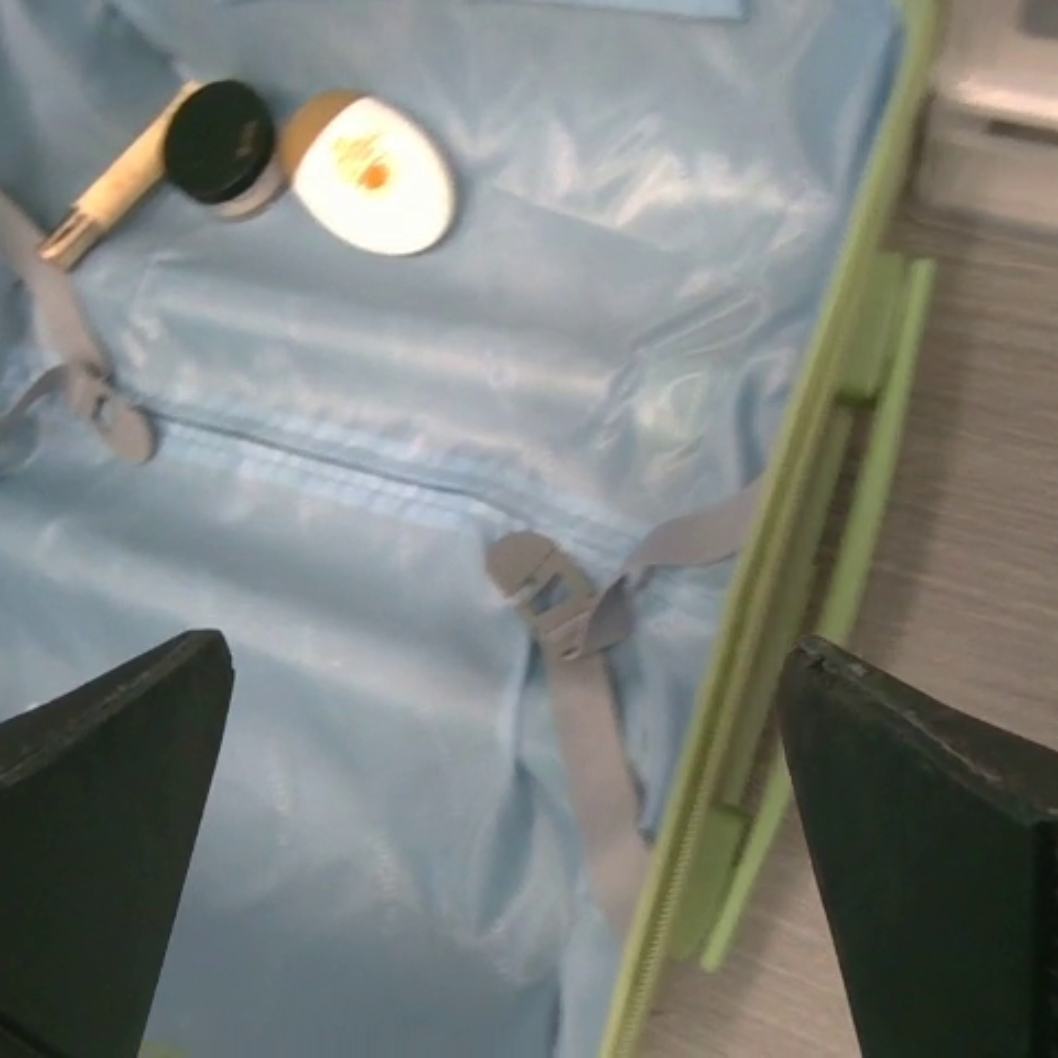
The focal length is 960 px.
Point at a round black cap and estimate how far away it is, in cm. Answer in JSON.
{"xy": [219, 137], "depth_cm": 45.9}
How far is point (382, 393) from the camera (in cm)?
42.3
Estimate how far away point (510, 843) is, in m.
0.366
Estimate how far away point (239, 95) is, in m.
0.458
